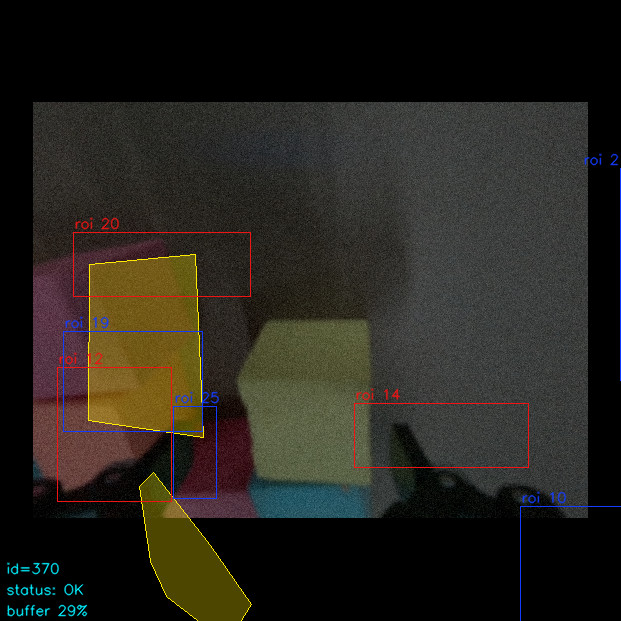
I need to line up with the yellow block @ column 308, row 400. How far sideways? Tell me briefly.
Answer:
That's 0.3 in right.
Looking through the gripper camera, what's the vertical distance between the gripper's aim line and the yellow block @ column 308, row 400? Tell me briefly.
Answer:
Move 1.0 in up.
